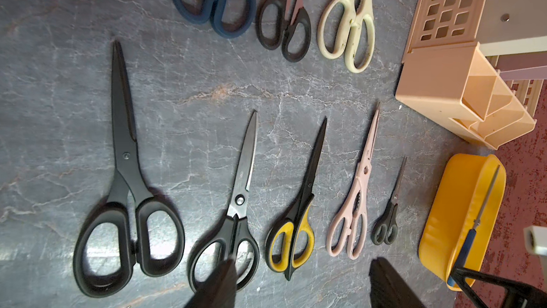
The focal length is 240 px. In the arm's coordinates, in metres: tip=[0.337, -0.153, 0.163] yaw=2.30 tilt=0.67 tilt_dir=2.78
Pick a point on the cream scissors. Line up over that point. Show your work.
Cream scissors: pixel (349, 32)
Where the gripper would land: (206, 169)
Gap right in the picture ≈ 0.159 m
Gap up in the picture ≈ 0.126 m
Picture right, in the arm's axes = (cos(yaw), sin(yaw)) = (cos(2.30), sin(2.30)) = (-0.666, 0.746)
Picture up, in the arm's axes = (-sin(yaw), cos(yaw)) = (-0.746, -0.666)
Move = gap right × picture right + gap up × picture up = 0.159 × (-0.666, 0.746) + 0.126 × (-0.746, -0.666) = (-0.200, 0.035) m
New position = tip + move = (0.337, -0.153) + (-0.200, 0.035) = (0.137, -0.118) m
Length of the move = √((-0.200)² + 0.035²) = 0.203 m
Lined up already (within 0.02 m)? 0.203 ≥ 0.02, so no
